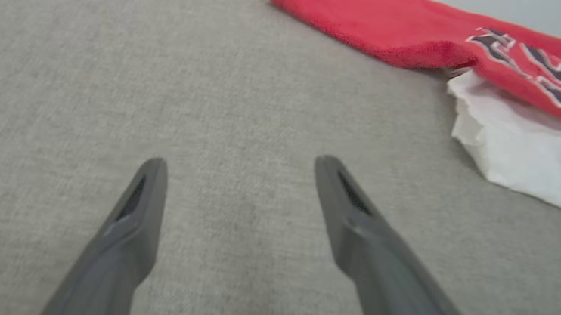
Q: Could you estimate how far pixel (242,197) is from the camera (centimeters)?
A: It's 16.8 centimeters away.
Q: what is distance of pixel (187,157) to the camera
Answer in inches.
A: It's roughly 6.8 inches from the lens.
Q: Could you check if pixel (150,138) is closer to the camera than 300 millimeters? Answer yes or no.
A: yes
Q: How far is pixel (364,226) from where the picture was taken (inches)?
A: Roughly 3.2 inches from the viewpoint.
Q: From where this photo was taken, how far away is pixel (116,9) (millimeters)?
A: The camera is 237 millimeters from pixel (116,9).
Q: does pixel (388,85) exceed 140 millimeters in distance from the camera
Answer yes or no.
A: yes
